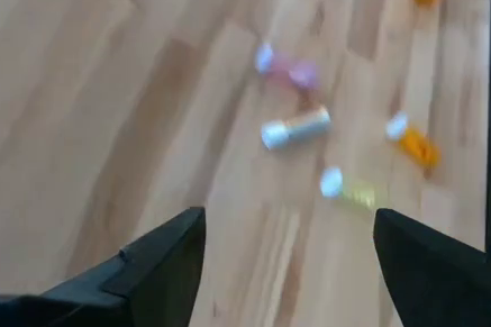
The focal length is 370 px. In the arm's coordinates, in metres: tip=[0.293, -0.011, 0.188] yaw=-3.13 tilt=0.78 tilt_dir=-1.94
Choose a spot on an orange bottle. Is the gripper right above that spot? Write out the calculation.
Orange bottle: at (402, 133)
Where the gripper would land: (188, 271)
Offset right in the picture ~ 0.219 m
Offset up in the picture ~ 0.148 m
Picture right, in the arm's axes = (cos(yaw), sin(yaw)) = (cos(-3.13), sin(-3.13)) = (-1.000, -0.012)
Picture up, in the arm's axes = (-sin(yaw), cos(yaw)) = (0.012, -1.000)
Move = offset right * picture right + offset up * picture up = 0.219 * (-1.000, -0.012) + 0.148 * (0.012, -1.000) = (-0.217, -0.151) m
Target = tip + move = (0.293, -0.011) + (-0.217, -0.151) = (0.076, -0.162) m
Distance to move = sqrt((-0.217)**2 + (-0.151)**2) = 0.264 m
Lined up (within 0.02 m)? 0.264 >= 0.02, so no
